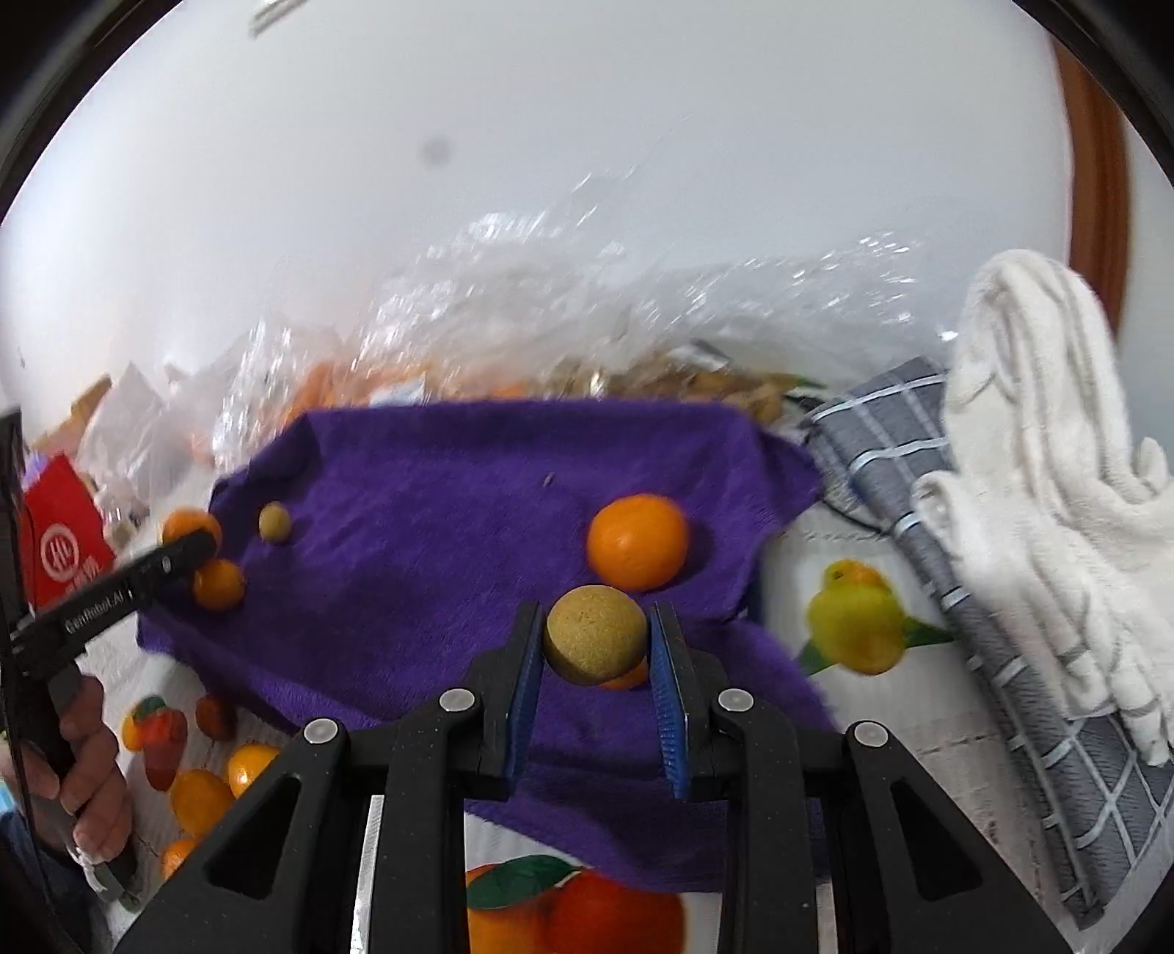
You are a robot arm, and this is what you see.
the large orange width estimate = 4.4 centimetres
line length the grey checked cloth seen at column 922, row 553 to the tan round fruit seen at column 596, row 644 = 15.7 centimetres
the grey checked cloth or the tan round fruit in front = the tan round fruit
